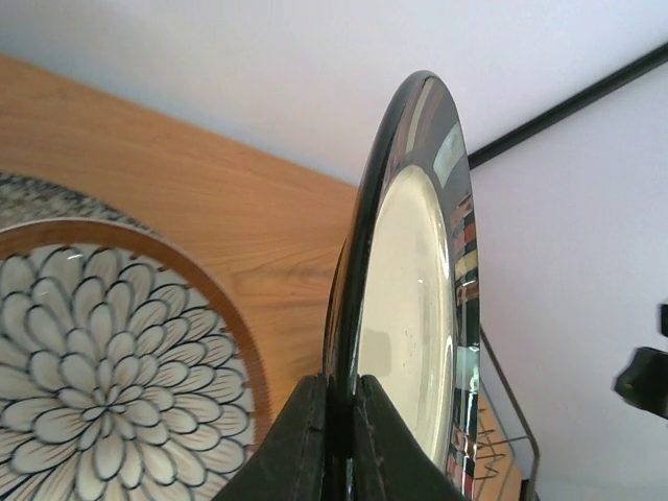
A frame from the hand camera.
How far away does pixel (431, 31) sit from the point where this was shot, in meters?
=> I'd say 0.490 m.
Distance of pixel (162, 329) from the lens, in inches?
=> I'd estimate 10.8 in.
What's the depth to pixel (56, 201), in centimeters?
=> Depth: 26.4 cm.
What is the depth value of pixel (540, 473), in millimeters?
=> About 916 mm.
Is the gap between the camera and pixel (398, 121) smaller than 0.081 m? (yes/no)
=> no
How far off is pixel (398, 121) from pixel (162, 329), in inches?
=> Best guess: 9.1 in.
